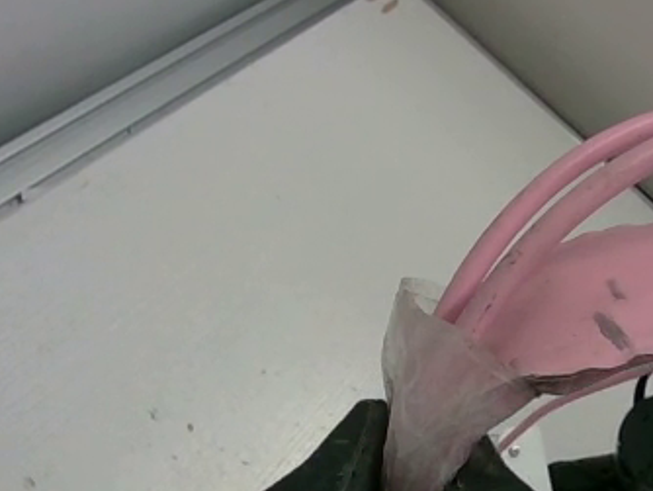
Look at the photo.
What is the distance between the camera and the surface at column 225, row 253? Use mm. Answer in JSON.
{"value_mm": 646}
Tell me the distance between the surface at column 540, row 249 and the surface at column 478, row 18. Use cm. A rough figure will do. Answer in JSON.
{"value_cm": 87}
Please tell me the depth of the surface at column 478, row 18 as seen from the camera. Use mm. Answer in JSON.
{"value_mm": 936}
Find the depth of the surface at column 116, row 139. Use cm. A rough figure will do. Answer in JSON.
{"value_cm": 70}
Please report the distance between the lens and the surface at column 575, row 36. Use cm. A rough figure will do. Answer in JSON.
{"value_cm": 86}
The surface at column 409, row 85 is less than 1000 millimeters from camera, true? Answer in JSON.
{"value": true}
